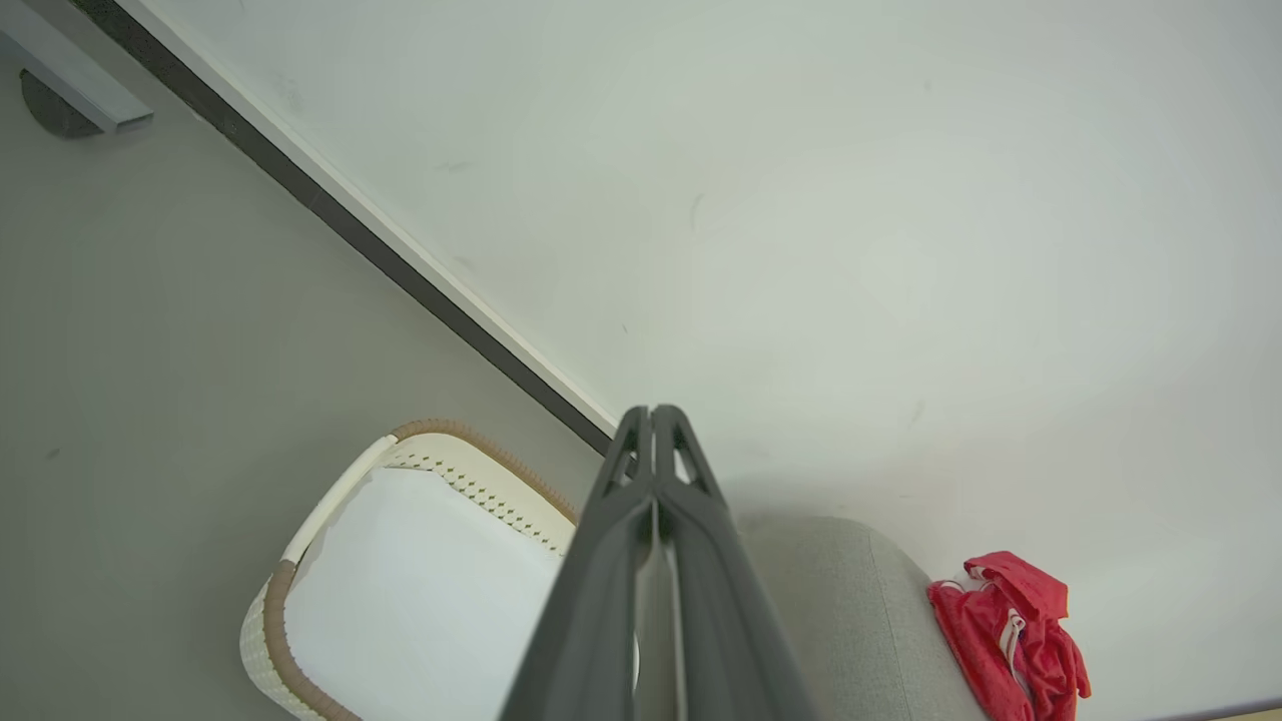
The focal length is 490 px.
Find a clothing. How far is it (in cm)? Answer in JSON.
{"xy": [1013, 647], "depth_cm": 53.3}
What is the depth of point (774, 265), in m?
0.581
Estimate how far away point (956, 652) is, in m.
0.569
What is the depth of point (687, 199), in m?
0.546
